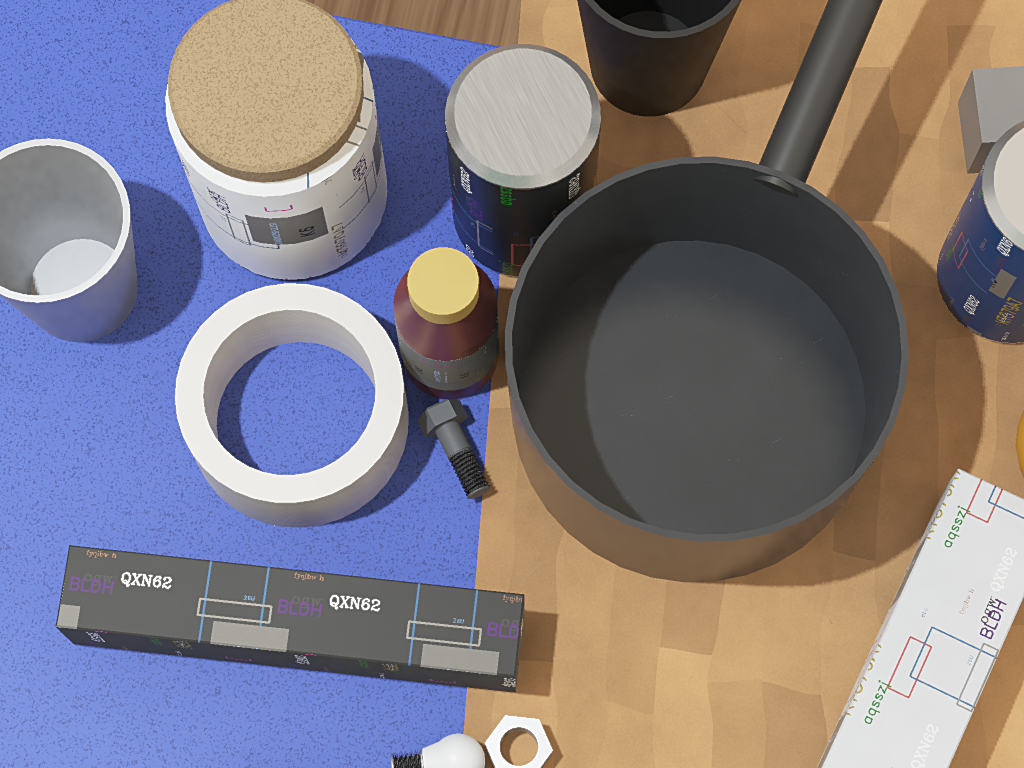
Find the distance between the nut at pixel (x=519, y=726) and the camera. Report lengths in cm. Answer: 102.8 centimeters.
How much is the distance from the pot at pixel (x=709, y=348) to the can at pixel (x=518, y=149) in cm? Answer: 15.6 centimeters.
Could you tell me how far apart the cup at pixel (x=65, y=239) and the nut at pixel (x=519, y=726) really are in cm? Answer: 31.2 centimeters.
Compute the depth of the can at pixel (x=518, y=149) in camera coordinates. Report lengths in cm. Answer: 98.8 centimeters.
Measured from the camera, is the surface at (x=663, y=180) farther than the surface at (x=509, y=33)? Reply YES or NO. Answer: NO.
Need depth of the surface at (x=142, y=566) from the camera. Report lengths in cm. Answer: 101.8 centimeters.
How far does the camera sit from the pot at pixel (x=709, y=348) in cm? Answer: 108.6 centimeters.
